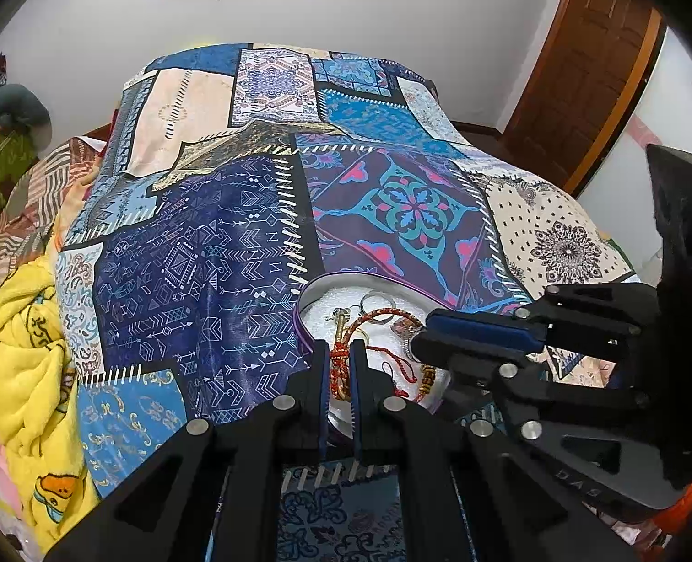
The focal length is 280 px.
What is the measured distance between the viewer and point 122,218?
0.21m

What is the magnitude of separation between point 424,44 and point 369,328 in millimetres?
1700

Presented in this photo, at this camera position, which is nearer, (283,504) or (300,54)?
(283,504)

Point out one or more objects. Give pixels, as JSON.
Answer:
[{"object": "red cord bracelet", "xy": [339, 366]}]

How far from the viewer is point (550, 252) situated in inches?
10.86

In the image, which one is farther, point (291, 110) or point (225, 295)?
point (291, 110)

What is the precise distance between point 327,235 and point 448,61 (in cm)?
176.9

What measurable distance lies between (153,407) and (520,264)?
0.38 meters

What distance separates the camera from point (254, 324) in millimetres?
169

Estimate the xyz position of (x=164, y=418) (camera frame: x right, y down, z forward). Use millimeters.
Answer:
(-138, 106, 163)

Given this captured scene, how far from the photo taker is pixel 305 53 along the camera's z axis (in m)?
0.53

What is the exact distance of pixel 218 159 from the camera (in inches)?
10.86

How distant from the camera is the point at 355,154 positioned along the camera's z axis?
0.878 ft

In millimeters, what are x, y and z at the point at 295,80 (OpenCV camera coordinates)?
(-106, -429, 483)

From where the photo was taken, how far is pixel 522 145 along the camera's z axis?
1.63m

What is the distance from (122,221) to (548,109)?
226.9cm

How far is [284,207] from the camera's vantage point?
0.22m

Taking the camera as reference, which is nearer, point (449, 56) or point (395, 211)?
point (395, 211)
